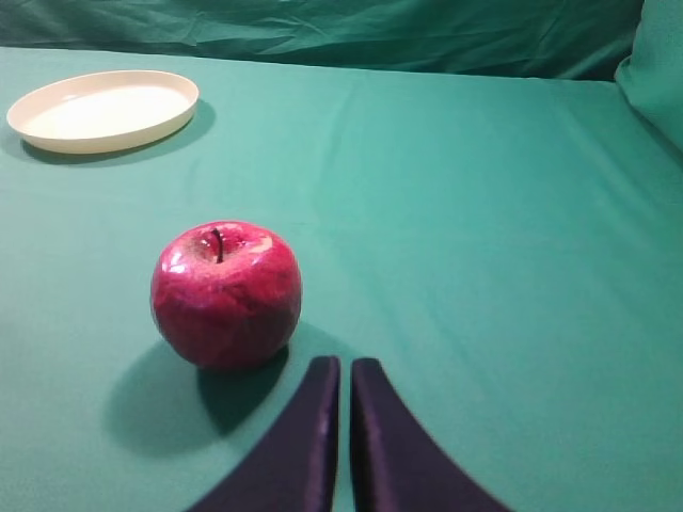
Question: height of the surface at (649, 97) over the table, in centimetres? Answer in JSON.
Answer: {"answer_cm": 2.0}

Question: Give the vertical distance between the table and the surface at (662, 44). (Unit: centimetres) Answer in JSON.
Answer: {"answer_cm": 6.7}

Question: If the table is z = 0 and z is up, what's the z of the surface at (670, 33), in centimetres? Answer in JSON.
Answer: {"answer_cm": 8.0}

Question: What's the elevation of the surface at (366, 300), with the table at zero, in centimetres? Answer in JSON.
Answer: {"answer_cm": 0.0}

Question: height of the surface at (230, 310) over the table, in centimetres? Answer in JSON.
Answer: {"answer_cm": 5.9}

